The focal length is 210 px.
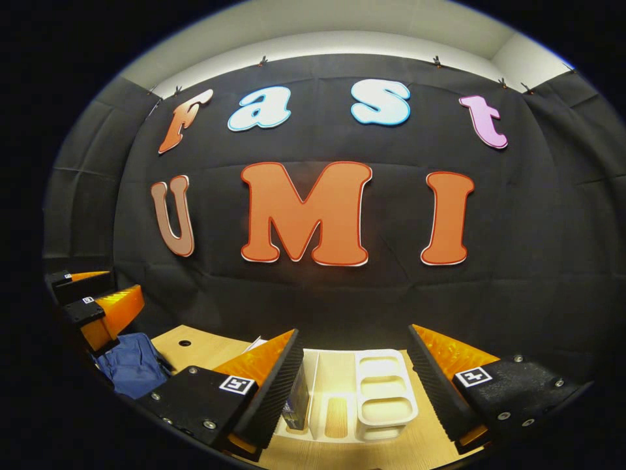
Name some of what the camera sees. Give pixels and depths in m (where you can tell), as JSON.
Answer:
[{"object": "white bookshelf rack", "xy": [383, 391], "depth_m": 0.269}, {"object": "book", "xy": [297, 397]}, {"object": "wooden table", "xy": [201, 346], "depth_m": 0.618}, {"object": "dark blue schoolbag", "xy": [133, 365]}]

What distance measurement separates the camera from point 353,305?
579mm

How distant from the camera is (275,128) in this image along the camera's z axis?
590 millimetres

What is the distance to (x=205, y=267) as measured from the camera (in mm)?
645

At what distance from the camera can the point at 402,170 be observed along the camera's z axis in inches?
19.90

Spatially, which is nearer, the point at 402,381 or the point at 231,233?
the point at 402,381

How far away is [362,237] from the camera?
0.533m

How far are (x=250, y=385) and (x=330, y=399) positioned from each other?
508 mm

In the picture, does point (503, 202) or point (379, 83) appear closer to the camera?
point (503, 202)

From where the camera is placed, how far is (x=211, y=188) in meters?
0.613

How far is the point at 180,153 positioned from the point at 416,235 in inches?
35.56

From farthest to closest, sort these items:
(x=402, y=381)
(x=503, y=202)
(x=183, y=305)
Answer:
1. (x=183, y=305)
2. (x=503, y=202)
3. (x=402, y=381)

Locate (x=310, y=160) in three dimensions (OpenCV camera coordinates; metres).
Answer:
(-0.014, -0.238, 0.558)

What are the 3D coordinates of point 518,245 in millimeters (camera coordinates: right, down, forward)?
(685, 33, 447)

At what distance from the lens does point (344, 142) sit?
54.4 cm

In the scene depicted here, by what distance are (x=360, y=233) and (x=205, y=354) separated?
2.359 ft

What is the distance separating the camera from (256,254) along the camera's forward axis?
1.960 feet

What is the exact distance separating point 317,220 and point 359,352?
1.252 ft
